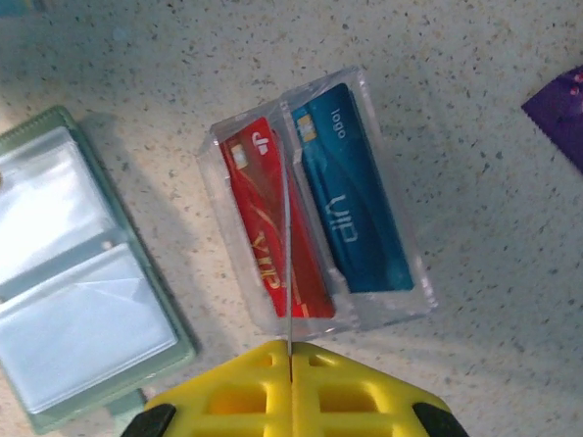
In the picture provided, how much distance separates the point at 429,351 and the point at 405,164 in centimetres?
10.6

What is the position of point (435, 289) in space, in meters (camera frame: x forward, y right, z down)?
(0.215, 0.080, 0.040)

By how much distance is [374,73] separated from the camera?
209mm

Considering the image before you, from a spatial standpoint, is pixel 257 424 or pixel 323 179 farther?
pixel 323 179

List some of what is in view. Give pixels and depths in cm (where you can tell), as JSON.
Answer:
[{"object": "clear hard-plastic case", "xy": [393, 314]}, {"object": "red credit card", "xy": [270, 230], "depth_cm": 18.0}]

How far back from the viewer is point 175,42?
20.9 centimetres

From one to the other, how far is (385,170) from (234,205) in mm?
88

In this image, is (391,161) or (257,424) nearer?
(257,424)

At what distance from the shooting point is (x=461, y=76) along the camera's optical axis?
0.209 m

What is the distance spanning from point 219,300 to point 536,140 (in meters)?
0.196

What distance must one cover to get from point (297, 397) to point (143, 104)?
0.631 feet

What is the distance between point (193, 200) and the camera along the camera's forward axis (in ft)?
0.699

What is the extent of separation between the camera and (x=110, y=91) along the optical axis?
0.210 metres

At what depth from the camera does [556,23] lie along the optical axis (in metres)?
0.207

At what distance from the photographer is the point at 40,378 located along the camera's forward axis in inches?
8.29

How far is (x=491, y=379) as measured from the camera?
217mm

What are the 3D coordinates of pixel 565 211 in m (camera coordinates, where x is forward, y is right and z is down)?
(0.212, 0.152, -0.004)

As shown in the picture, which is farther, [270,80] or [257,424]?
[270,80]
